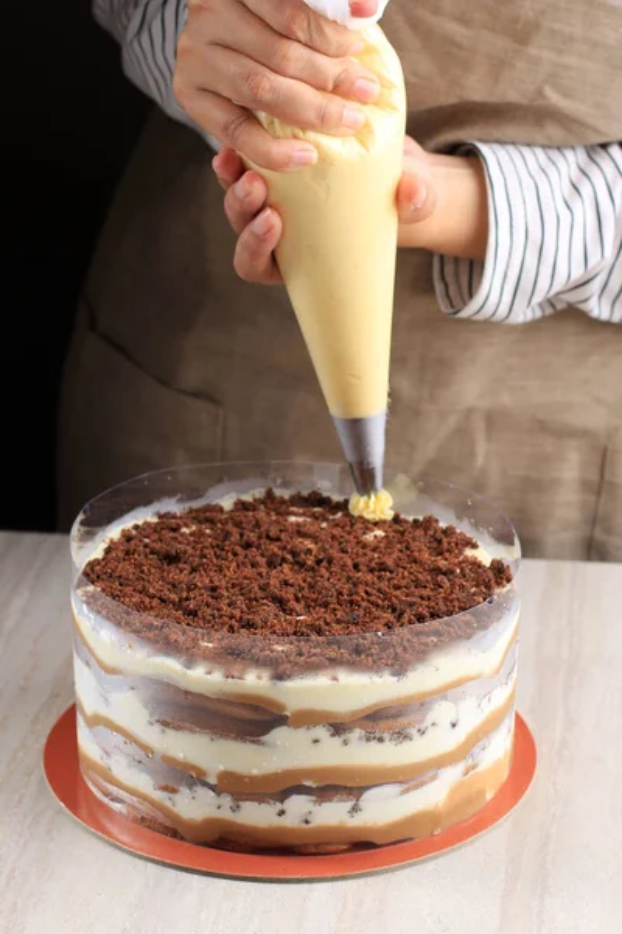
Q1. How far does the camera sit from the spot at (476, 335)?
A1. 114.3 centimetres

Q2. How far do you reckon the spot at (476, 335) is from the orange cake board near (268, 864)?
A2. 40.4 centimetres

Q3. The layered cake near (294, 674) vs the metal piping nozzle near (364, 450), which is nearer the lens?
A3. The layered cake

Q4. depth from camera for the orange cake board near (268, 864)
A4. 84.1 centimetres

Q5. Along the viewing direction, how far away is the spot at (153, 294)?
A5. 122.3 centimetres

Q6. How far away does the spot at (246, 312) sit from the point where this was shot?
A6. 116.6 centimetres

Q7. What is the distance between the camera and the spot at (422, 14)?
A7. 105.8 centimetres

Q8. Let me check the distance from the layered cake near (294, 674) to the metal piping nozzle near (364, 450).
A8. 17.7 centimetres

